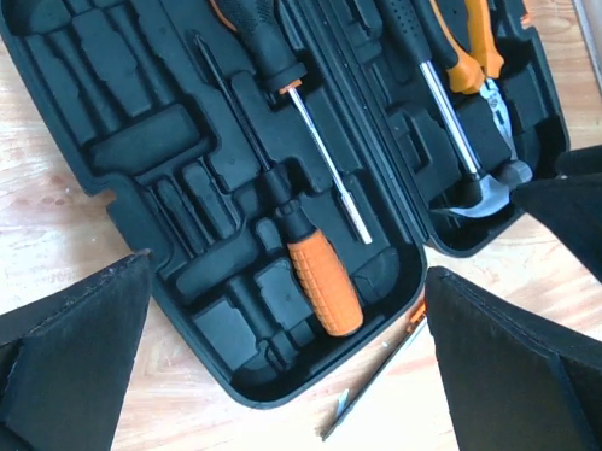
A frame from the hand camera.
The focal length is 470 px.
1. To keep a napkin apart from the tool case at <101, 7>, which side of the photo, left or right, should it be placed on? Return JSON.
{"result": "right"}
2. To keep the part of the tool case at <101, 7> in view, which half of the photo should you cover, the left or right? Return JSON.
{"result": "right"}
